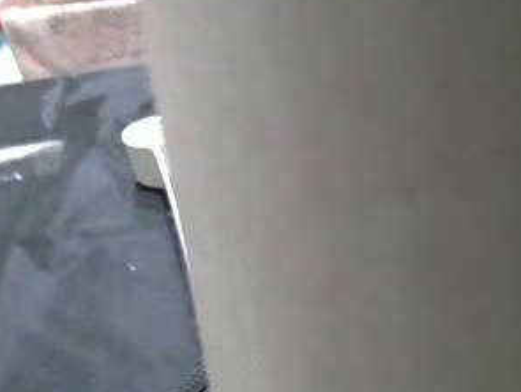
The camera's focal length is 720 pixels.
Query: hey which is further back, the spot at pixel (61,69) or the spot at pixel (285,237)
Reply in plain English.
Result: As for the spot at pixel (61,69) and the spot at pixel (285,237), the farther away is the spot at pixel (61,69).
Query: Depth reading at the leg @ (520,184)? Reply in plain English.
Result: The distance between the camera and the leg @ (520,184) comes out to 39 mm.
Query: Is the spot at pixel (138,300) further away from the camera than the spot at pixel (64,230)? Yes or no?
Result: no
Query: does the spot at pixel (251,205) sit further than 120 mm away from the lens
Yes or no?
Result: no
